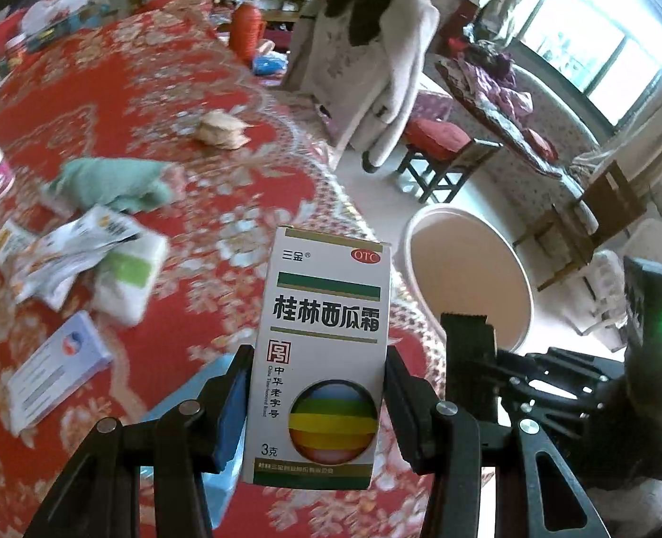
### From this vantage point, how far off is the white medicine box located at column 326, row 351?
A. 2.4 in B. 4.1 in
B

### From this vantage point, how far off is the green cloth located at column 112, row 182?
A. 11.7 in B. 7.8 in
B

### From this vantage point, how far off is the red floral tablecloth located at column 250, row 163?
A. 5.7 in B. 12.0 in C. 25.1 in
B

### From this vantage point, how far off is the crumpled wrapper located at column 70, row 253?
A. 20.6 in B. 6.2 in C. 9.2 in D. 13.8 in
B

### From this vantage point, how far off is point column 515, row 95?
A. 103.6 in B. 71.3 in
B

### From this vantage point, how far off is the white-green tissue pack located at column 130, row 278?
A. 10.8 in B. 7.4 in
B

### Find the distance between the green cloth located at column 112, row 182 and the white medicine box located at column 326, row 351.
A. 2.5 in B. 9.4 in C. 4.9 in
B

